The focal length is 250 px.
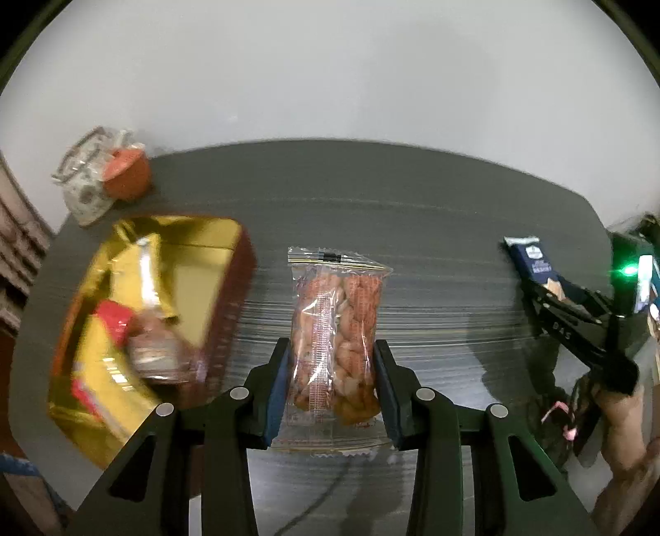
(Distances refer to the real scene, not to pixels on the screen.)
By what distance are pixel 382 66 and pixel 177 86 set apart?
0.980ft

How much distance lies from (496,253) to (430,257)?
0.091 metres

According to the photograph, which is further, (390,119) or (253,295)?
(390,119)

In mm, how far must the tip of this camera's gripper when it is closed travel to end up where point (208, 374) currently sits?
112

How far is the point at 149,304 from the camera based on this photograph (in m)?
0.194

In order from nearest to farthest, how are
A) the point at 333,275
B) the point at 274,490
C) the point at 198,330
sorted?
the point at 333,275, the point at 274,490, the point at 198,330

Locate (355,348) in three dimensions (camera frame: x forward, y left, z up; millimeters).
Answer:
(98, -10, -28)

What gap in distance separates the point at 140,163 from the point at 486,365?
0.499 m

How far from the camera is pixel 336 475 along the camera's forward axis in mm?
146

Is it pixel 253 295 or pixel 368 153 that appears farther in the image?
pixel 368 153

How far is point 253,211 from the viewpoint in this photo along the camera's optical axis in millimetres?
273

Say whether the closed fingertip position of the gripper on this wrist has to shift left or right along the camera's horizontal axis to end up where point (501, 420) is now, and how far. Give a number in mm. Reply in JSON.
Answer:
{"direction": "right", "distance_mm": 52}

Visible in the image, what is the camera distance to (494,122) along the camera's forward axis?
0.283 meters

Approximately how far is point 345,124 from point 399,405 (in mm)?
374

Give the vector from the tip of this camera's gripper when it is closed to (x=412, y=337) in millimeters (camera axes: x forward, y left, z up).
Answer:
(72, -69, -15)

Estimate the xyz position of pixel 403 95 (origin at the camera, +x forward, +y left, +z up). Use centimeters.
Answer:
(27.8, -10.2, 25.7)

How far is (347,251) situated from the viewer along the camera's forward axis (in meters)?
0.245

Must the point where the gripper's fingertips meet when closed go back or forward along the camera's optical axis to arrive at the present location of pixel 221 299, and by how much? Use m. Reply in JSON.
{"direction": "forward", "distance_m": 0.058}

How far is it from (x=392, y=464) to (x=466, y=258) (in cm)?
21.1

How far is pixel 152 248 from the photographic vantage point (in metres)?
0.221

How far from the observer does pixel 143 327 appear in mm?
175

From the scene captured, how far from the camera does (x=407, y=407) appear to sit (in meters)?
0.069

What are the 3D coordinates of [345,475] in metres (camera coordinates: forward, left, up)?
(0.146, -0.011, -0.145)

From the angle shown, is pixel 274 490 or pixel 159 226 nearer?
pixel 274 490

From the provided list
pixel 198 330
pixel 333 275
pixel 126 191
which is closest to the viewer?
pixel 333 275

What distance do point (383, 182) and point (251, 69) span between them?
9.67 inches

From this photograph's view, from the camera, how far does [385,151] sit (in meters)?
0.338
